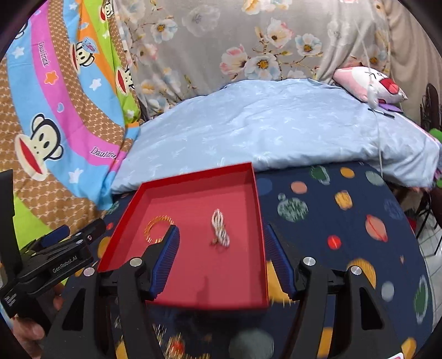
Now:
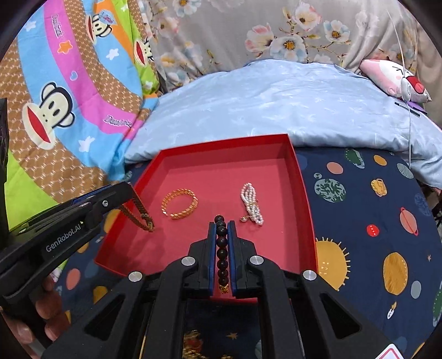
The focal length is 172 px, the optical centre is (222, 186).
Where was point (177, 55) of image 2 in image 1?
[156, 81]
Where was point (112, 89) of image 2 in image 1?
[96, 120]
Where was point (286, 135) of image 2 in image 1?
[250, 164]
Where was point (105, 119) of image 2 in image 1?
[92, 151]
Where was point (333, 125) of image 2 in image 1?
[298, 146]
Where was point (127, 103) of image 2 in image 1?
[111, 135]
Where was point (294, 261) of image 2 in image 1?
[255, 277]
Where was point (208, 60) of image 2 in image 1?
[186, 86]
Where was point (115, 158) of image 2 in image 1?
[103, 189]
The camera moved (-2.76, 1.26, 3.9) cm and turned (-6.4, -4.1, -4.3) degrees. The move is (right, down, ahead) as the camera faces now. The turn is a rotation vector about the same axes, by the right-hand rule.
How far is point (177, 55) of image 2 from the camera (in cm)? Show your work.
In image 1: (156, 81)
Lens distortion: too large to triangulate
Depth ≈ 80.6 cm
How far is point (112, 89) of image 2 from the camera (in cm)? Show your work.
In image 1: (96, 120)
Lens distortion: too large to triangulate
Depth ≈ 48.7 cm
